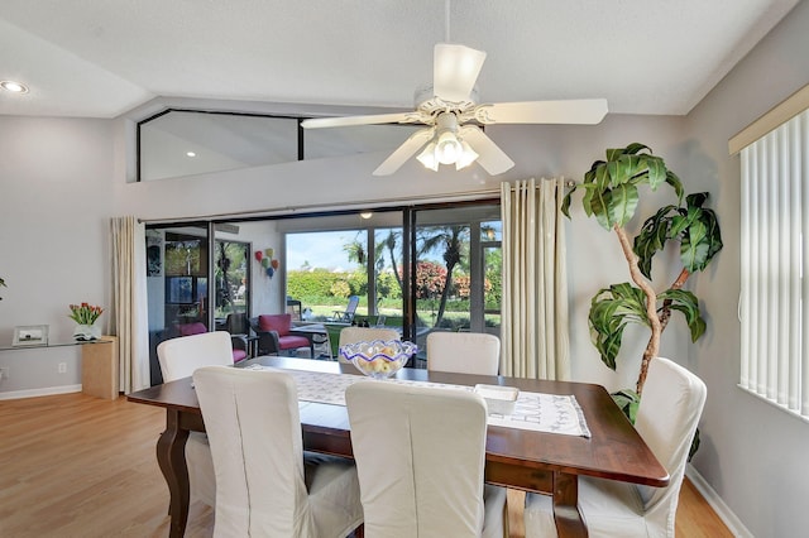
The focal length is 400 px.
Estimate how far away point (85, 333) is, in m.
4.39
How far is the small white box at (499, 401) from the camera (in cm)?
181.0
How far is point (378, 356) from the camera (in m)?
2.02
